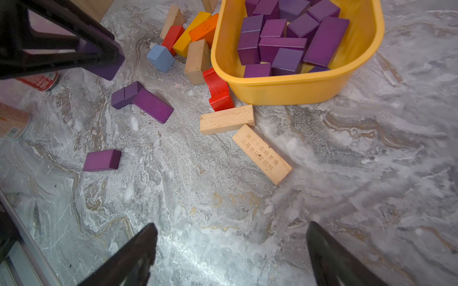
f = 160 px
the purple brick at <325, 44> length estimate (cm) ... 5.9
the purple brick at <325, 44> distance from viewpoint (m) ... 0.188
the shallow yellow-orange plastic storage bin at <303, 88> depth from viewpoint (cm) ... 16.3
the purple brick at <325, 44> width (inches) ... 1.2
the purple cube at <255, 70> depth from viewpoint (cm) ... 20.2
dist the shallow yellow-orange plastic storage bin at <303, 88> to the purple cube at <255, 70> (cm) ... 6.6
